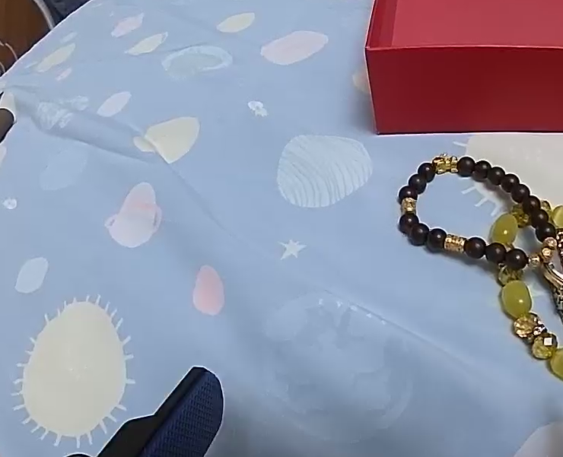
The camera sees the point at 151,431 at a depth of 86 mm.
Between the point at 224,387 and the point at 31,250, the more distant from the lens is the point at 31,250.
Between the point at 39,299 and the point at 414,382, the one closer to the camera is the point at 414,382.
Along the camera's viewing axis, the point at 561,269 is 146 mm out.
The distance between the lens and the point at 233,282 is 188 mm.
